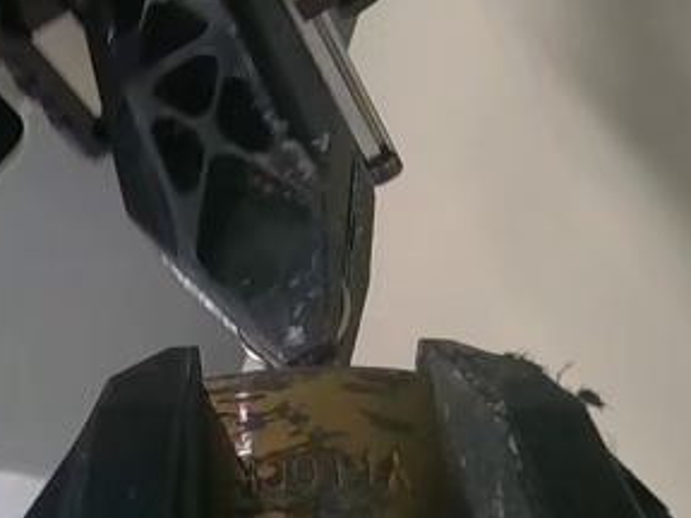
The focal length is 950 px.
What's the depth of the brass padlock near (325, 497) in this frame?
9 cm.
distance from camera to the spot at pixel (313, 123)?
The depth is 12 cm.
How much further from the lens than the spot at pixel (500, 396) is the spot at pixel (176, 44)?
Roughly 4 cm farther from the camera.
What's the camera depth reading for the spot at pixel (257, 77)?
Close to 12 cm.
